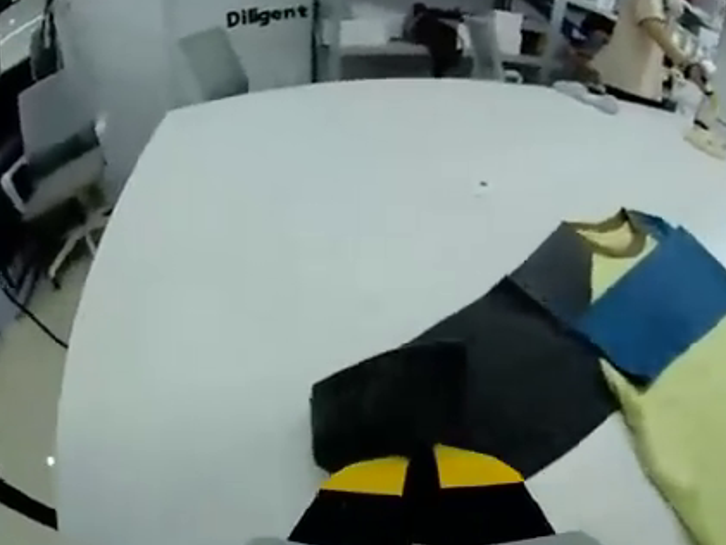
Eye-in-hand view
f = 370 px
<question>Point to a standing person, then give the depth in centimeters.</question>
<answer>(x=649, y=28), 88.6 centimeters</answer>
<question>Locate the white table with one point.</question>
<answer>(x=312, y=219)</answer>
<question>Kindly provide the distance between the spot at pixel (x=471, y=257) and the spot at pixel (x=537, y=375).</question>
<answer>13.4 centimeters</answer>
<question>Where in the image can you see the blue chest panel?</question>
<answer>(x=659, y=302)</answer>
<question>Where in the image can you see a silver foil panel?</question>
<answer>I don't see the silver foil panel anywhere in the frame.</answer>
